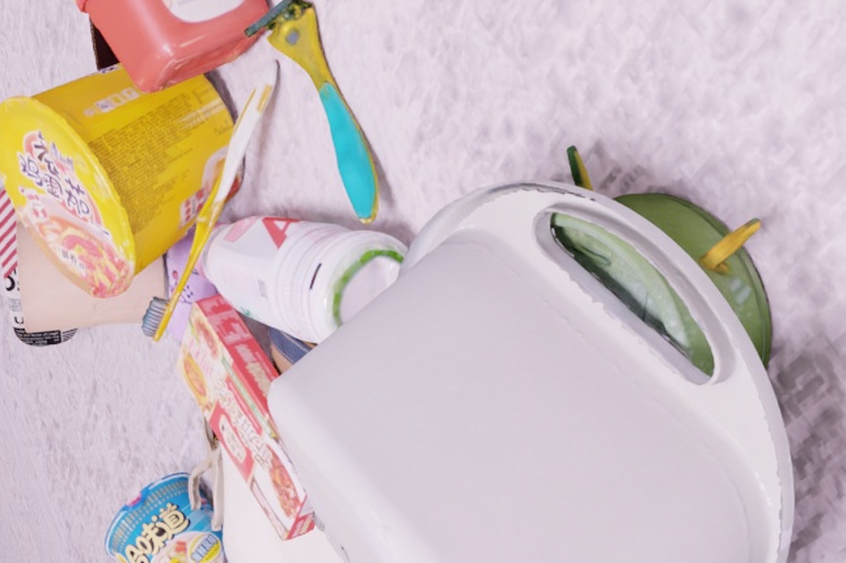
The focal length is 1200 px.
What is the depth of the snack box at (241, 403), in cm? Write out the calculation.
Opposite edges: (192, 305), (312, 529)
Real size parallel to the image plane ≈ 16.5 cm
Size in the image = √((312 - 192)² + (529 - 305)²) = 254 px
Depth = focal length × real size / size in the image = 1200 × 16.5 / 254 = 78.0 cm
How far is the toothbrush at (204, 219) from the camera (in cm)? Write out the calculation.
Opposite edges: (276, 61), (152, 339)
Real size parallel to the image plane ≈ 18.4 cm
Size in the image = √((276 - 152)² + (339 - 61)²) = 304 px
Depth = focal length × real size / size in the image = 1200 × 18.4 / 304 = 72.6 cm
